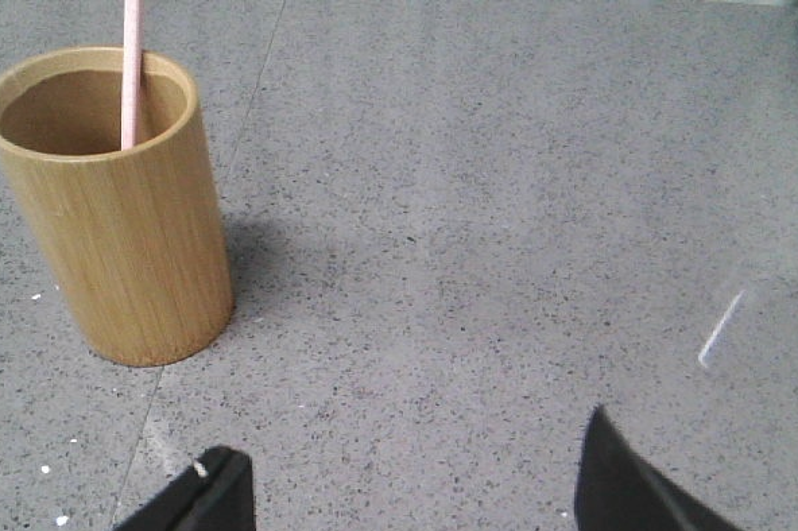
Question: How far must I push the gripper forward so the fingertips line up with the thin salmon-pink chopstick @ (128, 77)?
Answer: 8.0 in more.

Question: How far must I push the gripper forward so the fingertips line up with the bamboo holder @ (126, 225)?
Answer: 6.4 in more.

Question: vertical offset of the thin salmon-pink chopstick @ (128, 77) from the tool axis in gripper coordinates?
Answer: It's 2.5 in up in the gripper's frame.

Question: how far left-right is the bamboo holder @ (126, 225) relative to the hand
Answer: Close to 4.5 in left.

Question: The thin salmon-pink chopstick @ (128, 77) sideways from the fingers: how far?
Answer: About 4.7 in left, I think.

